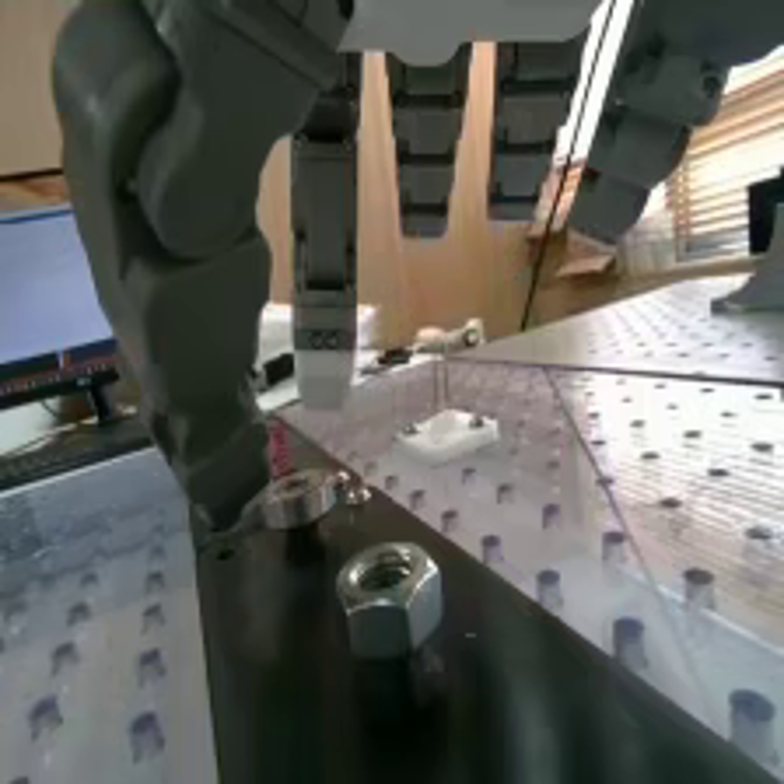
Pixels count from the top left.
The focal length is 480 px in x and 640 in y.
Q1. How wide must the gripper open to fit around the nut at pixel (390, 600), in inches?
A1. 0.7 in

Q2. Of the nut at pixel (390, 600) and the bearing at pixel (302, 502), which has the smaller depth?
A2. the nut

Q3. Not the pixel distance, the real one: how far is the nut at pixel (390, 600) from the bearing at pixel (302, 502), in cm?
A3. 6.7 cm

